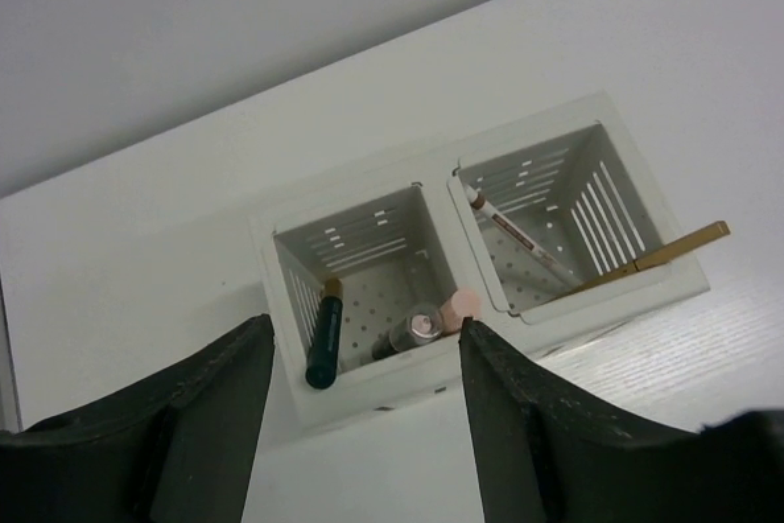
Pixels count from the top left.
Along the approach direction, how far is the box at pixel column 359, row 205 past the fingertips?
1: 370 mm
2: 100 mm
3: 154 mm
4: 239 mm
2
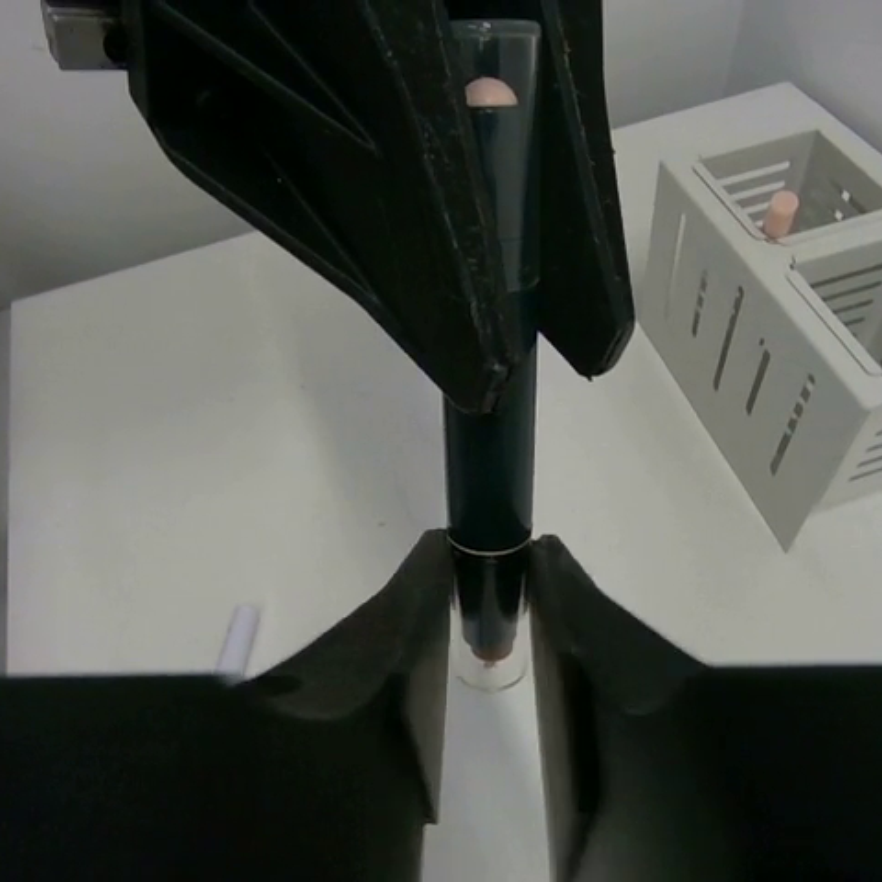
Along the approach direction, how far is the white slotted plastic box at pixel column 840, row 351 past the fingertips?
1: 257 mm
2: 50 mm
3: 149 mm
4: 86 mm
3
